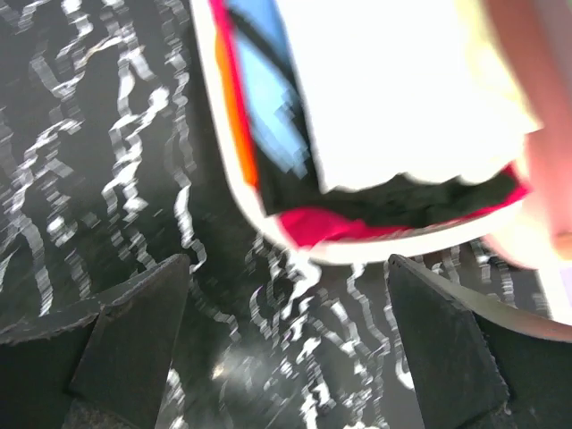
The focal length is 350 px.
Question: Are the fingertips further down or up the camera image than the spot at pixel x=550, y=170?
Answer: down

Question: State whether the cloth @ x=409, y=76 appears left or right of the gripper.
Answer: right

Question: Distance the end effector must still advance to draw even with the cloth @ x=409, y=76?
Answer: approximately 13 centimeters

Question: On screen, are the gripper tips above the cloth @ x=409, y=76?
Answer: no

